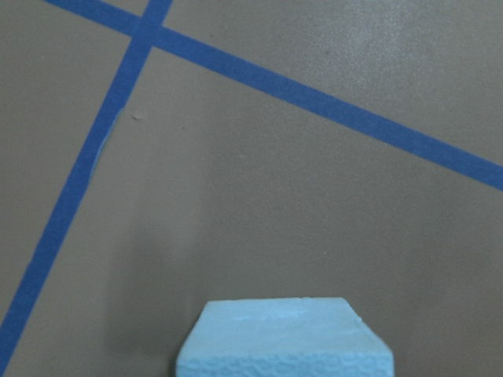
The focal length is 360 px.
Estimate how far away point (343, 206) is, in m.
0.160
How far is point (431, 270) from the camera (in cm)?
15.9
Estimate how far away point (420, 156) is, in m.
0.161
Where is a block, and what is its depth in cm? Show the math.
Pixel: (304, 337)
Edge pixels: (188, 337), (377, 337)
Apparent size = 377 − 188 = 189 px
True size ≈ 5.7 cm
Depth = focal length × true size ÷ apparent size = 360 × 5.7 ÷ 189 = 10.9 cm
